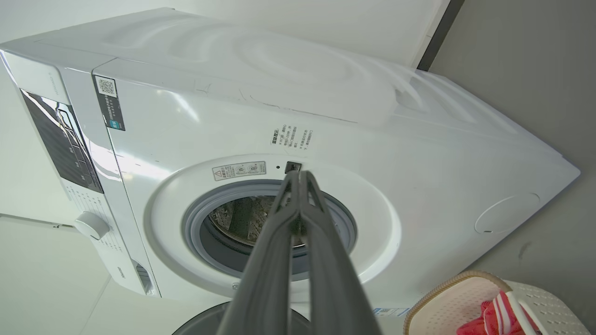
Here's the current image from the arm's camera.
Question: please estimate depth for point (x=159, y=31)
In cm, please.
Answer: 40.5 centimeters.

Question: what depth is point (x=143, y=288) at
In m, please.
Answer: 0.563 meters.

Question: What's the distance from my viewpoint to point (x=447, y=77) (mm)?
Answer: 750 millimeters.

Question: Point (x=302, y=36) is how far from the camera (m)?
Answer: 0.777 meters.

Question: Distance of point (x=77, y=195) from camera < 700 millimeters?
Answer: Yep.

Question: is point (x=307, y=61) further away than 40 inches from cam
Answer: Nope.

